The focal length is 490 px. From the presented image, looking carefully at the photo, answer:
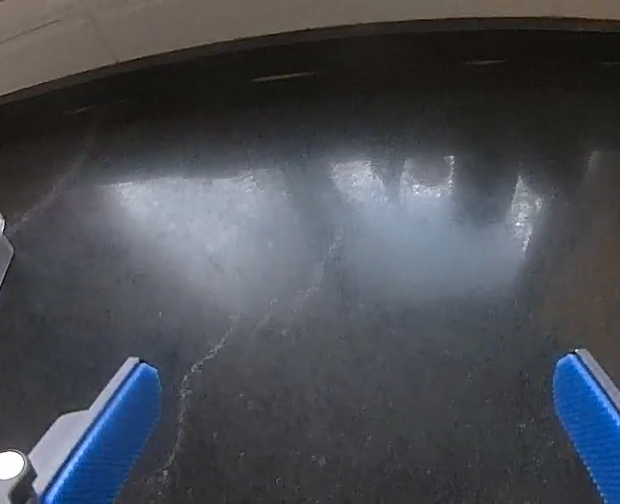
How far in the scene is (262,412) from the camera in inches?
12.53

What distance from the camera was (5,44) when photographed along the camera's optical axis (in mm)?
442

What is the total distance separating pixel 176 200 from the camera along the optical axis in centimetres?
41.8

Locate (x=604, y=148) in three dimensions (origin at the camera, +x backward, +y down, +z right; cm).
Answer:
(-35.1, -8.5, 24.6)

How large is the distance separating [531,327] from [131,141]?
15.94 inches

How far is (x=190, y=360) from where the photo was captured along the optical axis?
1.136 feet

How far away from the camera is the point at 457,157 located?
14.85 inches

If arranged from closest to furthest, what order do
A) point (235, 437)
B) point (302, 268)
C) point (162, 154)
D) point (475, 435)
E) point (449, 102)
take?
point (475, 435) → point (235, 437) → point (302, 268) → point (449, 102) → point (162, 154)

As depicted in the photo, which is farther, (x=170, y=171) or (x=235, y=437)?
(x=170, y=171)

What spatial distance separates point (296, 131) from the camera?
16.74 inches

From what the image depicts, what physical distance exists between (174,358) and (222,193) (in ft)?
0.47

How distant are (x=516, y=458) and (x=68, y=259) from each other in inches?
15.75

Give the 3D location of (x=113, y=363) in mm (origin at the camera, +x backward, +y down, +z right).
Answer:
(-359, 88, -156)

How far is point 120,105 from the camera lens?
0.50 m

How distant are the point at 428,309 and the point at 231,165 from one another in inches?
8.33

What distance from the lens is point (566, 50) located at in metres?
0.39

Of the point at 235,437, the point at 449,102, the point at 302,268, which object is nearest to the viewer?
the point at 235,437

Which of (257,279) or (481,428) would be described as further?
(257,279)

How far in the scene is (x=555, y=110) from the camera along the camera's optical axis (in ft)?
1.24

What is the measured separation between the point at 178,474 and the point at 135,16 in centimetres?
40.5

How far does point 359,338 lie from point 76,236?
28.3cm

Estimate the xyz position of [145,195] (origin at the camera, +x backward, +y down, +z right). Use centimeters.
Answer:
(-42.9, -5.0, -15.1)

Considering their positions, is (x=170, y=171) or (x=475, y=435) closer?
(x=475, y=435)
